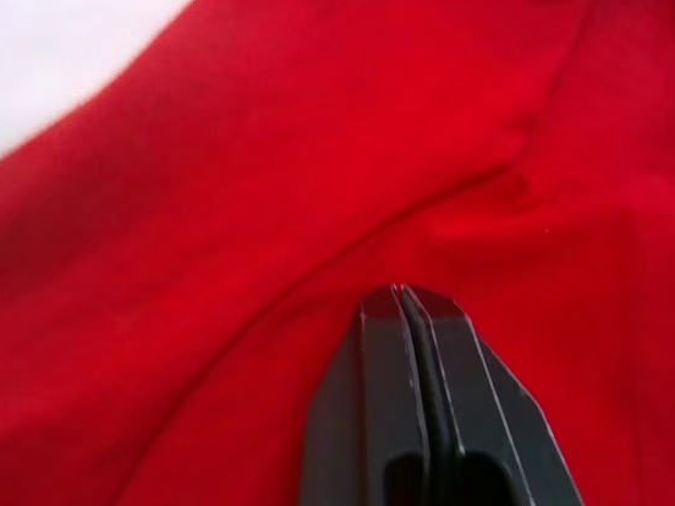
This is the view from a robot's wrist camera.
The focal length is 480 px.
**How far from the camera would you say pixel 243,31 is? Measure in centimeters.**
about 9.6 centimeters

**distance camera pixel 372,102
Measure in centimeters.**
about 10.1 centimeters

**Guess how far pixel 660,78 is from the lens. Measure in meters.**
about 0.121 meters

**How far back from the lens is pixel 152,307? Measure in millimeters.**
about 84 millimeters

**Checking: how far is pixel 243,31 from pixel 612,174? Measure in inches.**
about 3.4 inches

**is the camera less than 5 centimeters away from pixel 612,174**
no

